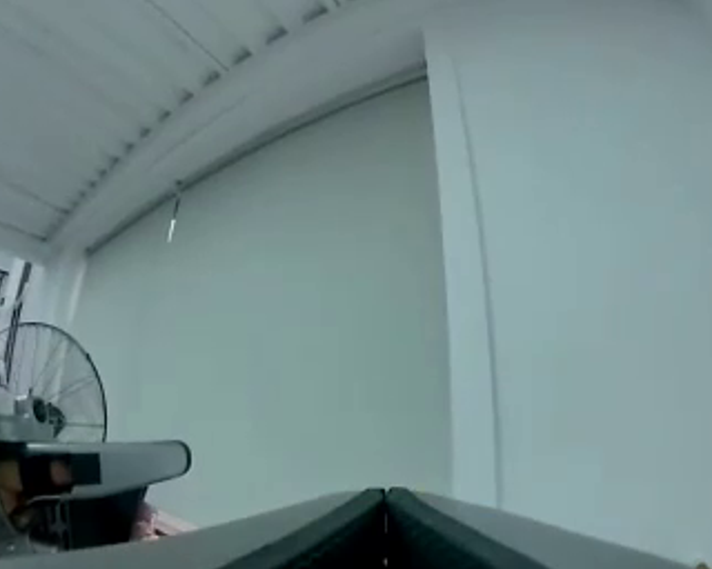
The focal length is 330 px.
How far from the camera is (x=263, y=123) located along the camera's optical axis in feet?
5.754

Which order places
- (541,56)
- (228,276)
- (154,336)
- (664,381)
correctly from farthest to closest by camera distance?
(154,336), (228,276), (541,56), (664,381)

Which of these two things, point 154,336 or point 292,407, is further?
point 154,336

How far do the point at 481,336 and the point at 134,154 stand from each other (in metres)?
2.611

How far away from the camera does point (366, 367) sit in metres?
1.038

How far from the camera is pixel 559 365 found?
0.611 m

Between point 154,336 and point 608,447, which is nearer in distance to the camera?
point 608,447

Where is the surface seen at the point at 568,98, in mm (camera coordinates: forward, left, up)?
(805, -580, 547)

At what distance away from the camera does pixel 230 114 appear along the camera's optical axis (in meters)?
1.730

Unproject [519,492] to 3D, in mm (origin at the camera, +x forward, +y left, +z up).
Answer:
(560, -332, -422)

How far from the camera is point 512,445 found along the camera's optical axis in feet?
1.974

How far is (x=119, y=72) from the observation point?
5.540 ft

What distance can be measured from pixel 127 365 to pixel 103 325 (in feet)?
2.149

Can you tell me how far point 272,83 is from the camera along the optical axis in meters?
1.563

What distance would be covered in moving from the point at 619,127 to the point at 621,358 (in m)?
0.606

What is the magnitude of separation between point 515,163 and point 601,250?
1.071 ft

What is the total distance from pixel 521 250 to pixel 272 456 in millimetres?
1054

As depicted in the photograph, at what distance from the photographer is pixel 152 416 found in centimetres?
158.3

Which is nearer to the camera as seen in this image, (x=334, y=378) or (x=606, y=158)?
(x=606, y=158)

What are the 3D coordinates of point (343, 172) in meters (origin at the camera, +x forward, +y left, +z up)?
(1.382, 0.054, 0.462)

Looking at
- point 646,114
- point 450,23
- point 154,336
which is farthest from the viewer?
point 154,336

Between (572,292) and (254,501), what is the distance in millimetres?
1253

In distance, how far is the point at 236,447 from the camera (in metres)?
1.209
